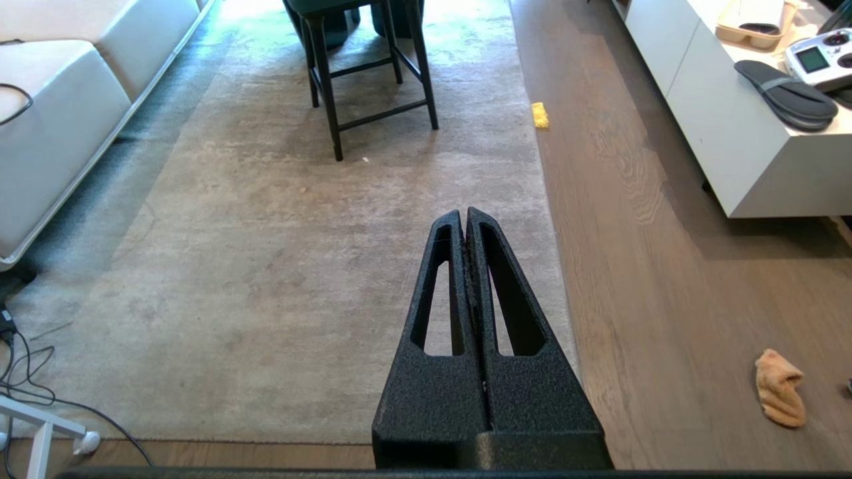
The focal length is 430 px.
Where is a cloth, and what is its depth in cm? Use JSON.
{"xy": [779, 387], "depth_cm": 97.8}
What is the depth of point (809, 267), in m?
1.238
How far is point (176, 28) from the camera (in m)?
1.867
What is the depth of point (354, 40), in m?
2.161
